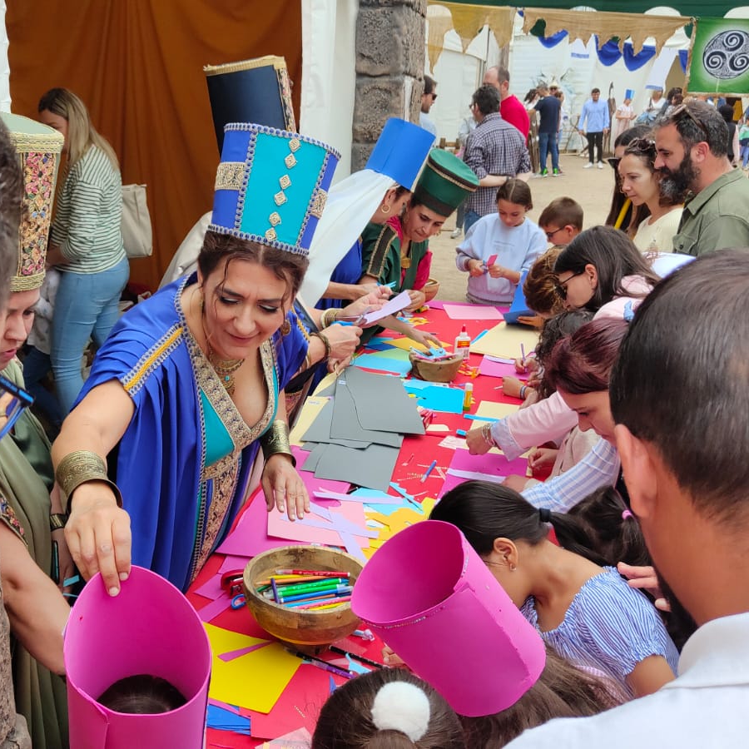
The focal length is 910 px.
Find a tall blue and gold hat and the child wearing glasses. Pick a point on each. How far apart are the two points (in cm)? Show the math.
Tall blue and gold hat: at (271, 186), depth ≈ 181.0 cm
Child wearing glasses: at (502, 247), depth ≈ 401.3 cm
Difference in the image plane ≈ 103.4 cm
Depth difference = 401.3 - 181.0 = 220.3 cm
Straight-line distance = sqrt(difference in the image plane^2 + depth difference^2) = sqrt(103.4^2 + 220.3^2) = 243.4 cm
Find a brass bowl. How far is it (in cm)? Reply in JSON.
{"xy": [298, 617], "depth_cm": 145.0}
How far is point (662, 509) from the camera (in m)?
0.889
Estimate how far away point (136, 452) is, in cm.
168.3
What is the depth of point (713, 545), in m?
0.847
